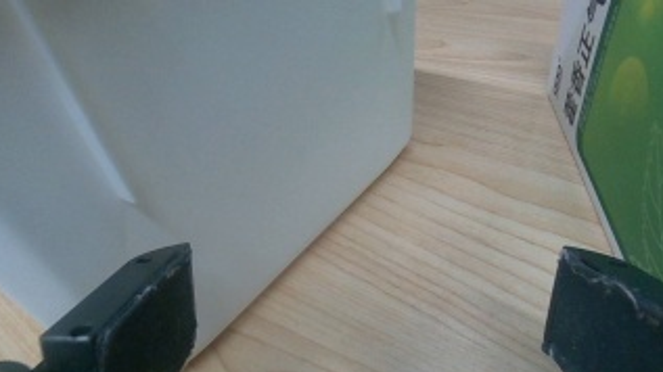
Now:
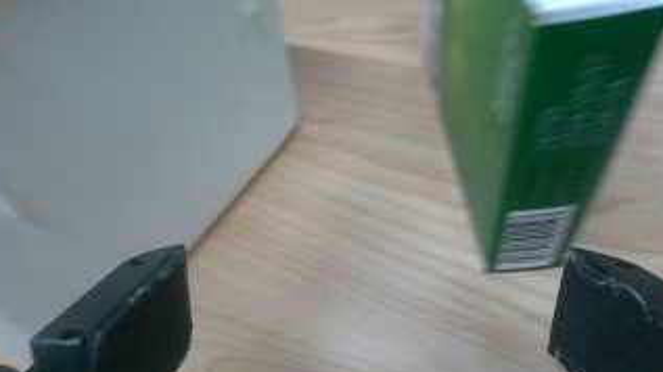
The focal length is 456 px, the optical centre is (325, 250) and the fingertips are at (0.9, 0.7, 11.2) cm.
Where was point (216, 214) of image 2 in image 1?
[318, 231]
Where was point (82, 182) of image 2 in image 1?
[197, 172]
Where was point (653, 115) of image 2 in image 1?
out of view
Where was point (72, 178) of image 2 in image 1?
[189, 165]
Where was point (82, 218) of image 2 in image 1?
[190, 213]
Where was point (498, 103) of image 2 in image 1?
out of view
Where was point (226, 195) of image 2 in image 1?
[331, 212]
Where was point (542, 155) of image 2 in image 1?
out of view
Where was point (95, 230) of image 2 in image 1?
[199, 229]
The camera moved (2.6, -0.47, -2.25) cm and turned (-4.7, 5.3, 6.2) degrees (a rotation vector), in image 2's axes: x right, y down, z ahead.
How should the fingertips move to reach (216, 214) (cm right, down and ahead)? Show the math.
Same point in image 1: (318, 231)
Lens distortion: small
Without the rotation = (318, 231) rotated by (4.7, -5.3, -6.2) degrees = (271, 196)
Shift in x = 271 - 216 = 55 px
Pixels from centre = 271 - 325 = -54 px
Depth = (focal length * move right - pixels from centre * move ahead) / shift = (456 * 2.6 - (-54) * (-2.25)) / 55 = (1185.6 - 121.5) / 55 = 1064.1 / 55 = 19.3 cm
Right of the camera = (x - centre x) * depth / focal length = (216 - 325) * 19.3 / 456 = -4.6 cm
Down from the camera = (y - centre y) * depth / focal length = (214 - 250) * 19.3 / 456 = -1.5 cm
Offset = (right, down, depth) - fingertips = (-4.6, -1.5, 19.3) - (0.9, 0.7, 11.2) = (-5.5, -2.2, 8.1) cm
Would the fingertips close on that exact spot? no
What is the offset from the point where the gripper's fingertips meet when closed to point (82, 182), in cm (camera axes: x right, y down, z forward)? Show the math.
Same point in image 1: (197, 172)
Lens distortion: small
Without the rotation = (197, 172) rotated by (4.7, -5.3, -6.2) degrees = (137, 147)
Shift in x = 137 - 82 = 55 px
Pixels from centre = 137 - 325 = -188 px
Depth = (focal length * move right - pixels from centre * move ahead) / shift = (456 * 2.6 - (-188) * (-2.25)) / 55 = (1185.6 - 423) / 55 = 762.6 / 55 = 13.9 cm
Right of the camera = (x - centre x) * depth / focal length = (82 - 325) * 13.9 / 456 = -7.4 cm
Down from the camera = (y - centre y) * depth / focal length = (182 - 250) * 13.9 / 456 = -2.1 cm
Offset = (right, down, depth) - fingertips = (-7.4, -2.1, 13.9) - (0.9, 0.7, 11.2) = (-8.3, -2.8, 2.7) cm
Would the fingertips close on that exact spot? no
